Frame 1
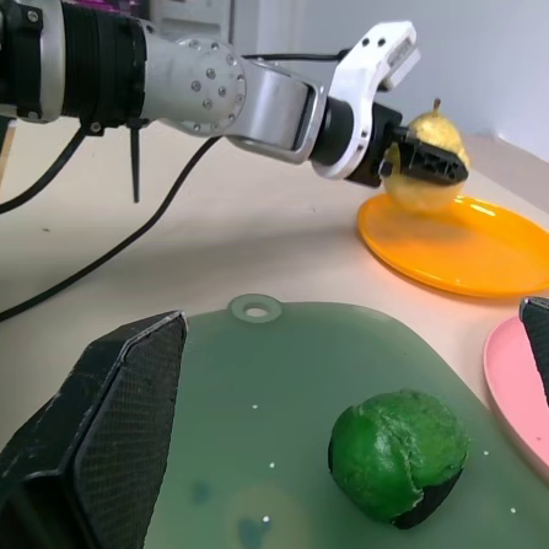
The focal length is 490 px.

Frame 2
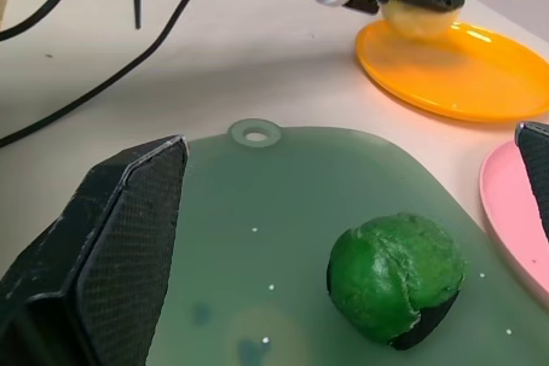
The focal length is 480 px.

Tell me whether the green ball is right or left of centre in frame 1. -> right
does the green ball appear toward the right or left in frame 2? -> right
